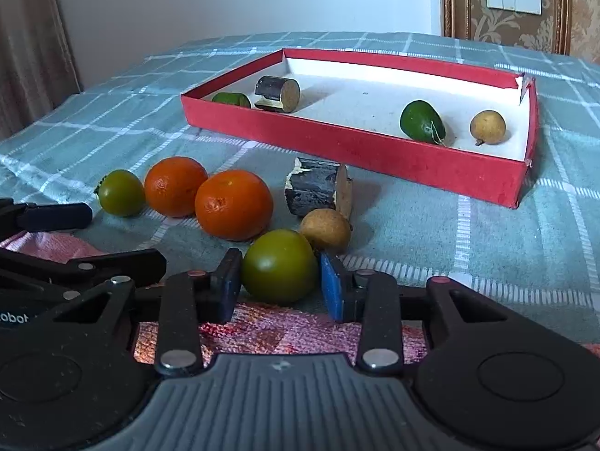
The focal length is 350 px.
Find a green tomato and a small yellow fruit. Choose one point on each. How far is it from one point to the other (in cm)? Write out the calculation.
Green tomato: pixel (279, 272), depth ≈ 13.0 cm
Small yellow fruit: pixel (325, 228), depth ≈ 16.9 cm
Difference across the image ≈ 2.5 cm
Depth difference = 16.9 − 13.0 = 3.9 cm
Distance = √(difference across the image² + depth difference²) = √(2.5² + 3.9²) = 4.6 cm
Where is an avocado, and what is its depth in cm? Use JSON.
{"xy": [420, 122], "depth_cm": 24.7}
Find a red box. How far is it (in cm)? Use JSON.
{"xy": [356, 95], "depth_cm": 35.5}
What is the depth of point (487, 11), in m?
0.685
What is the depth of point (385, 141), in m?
0.212
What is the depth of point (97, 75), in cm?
107.8
